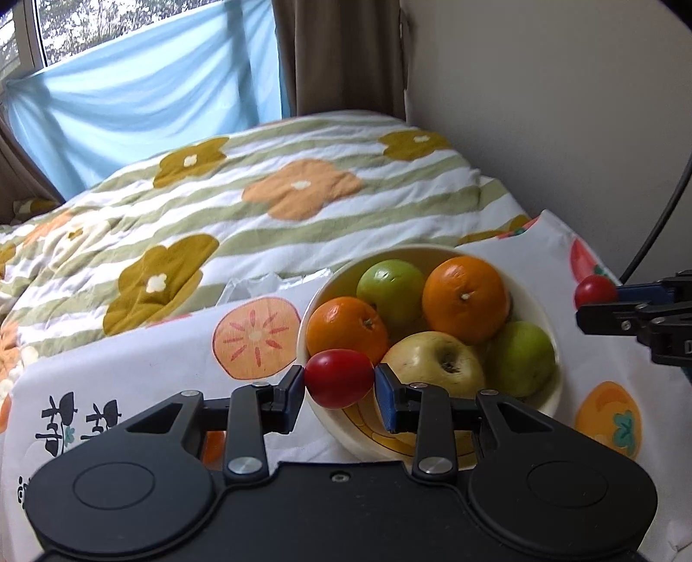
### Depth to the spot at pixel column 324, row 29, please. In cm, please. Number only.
93.5

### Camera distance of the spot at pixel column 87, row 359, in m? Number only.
0.261

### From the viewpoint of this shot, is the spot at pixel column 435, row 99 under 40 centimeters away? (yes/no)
no

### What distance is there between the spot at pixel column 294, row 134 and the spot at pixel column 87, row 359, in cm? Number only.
94.2

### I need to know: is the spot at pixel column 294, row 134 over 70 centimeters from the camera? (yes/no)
yes

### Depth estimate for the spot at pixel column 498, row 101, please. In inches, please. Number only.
30.3

